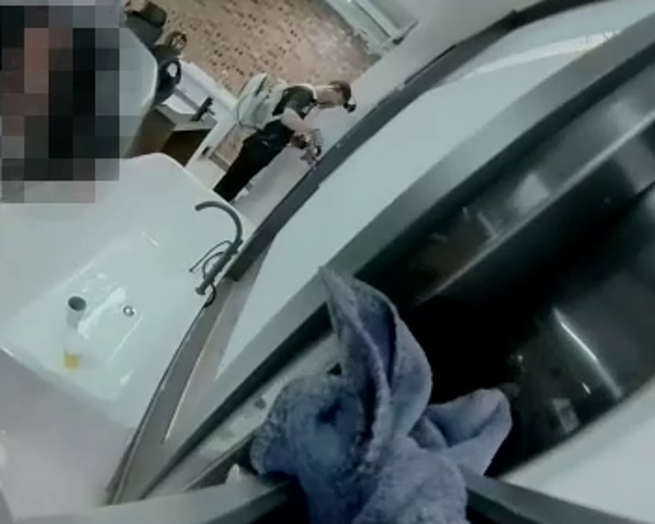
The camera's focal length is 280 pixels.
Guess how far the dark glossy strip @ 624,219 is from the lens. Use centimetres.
10.0 centimetres

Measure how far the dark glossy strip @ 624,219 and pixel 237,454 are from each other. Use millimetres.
285 millimetres

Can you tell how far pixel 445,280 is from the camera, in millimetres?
127 millimetres

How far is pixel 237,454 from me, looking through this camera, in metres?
0.175 metres

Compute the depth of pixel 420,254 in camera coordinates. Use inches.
6.2 inches

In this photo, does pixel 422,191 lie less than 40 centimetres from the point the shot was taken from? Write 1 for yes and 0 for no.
1

